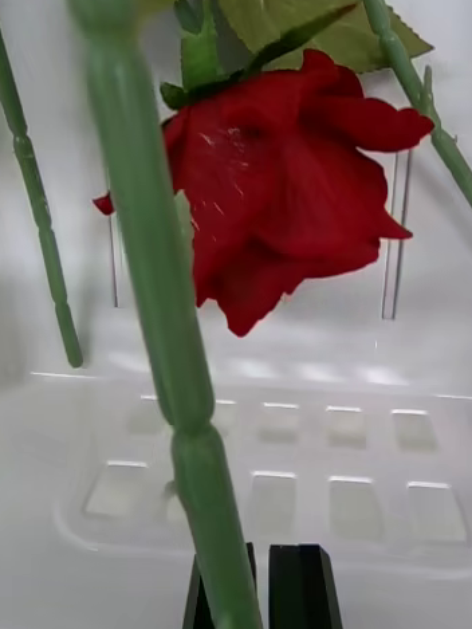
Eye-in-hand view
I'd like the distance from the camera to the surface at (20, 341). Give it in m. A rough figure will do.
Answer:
0.23 m.
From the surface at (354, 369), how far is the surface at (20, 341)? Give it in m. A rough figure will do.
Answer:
0.14 m.
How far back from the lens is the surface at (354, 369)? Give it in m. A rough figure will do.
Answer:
0.21 m.
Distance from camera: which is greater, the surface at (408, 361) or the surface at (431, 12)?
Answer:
The surface at (408, 361).
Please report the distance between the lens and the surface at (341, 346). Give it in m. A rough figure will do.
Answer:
0.21 m.
